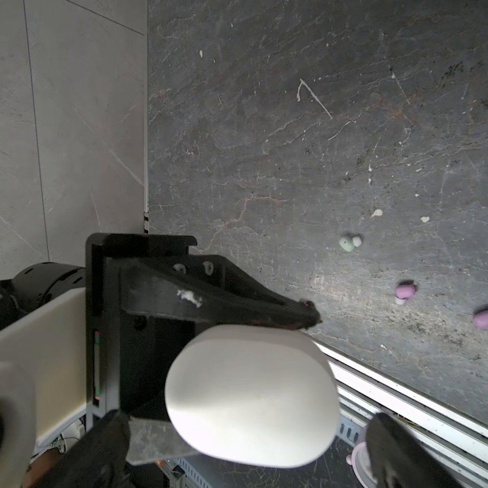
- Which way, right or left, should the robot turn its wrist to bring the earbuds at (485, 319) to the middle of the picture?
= right
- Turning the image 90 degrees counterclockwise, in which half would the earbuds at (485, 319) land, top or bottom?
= top
